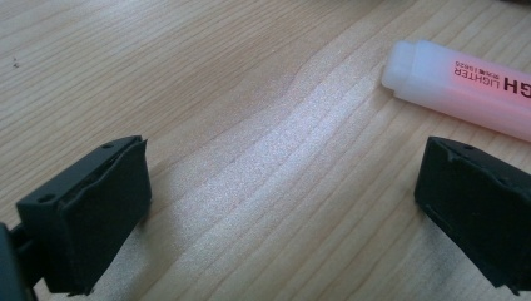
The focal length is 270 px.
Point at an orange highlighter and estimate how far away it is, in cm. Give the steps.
Position in the image: (470, 88)
Edges: (453, 116), (472, 56)
Span in pixels = sqrt((472 - 453)^2 + (116 - 56)^2) = 63 px
Real span: about 2.4 cm
Depth = focal length * real span / span in pixels = 270 * 2.4 / 63 = 10.3 cm
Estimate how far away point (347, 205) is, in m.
0.095
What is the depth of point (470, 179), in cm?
6.7
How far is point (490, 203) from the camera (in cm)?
6.2
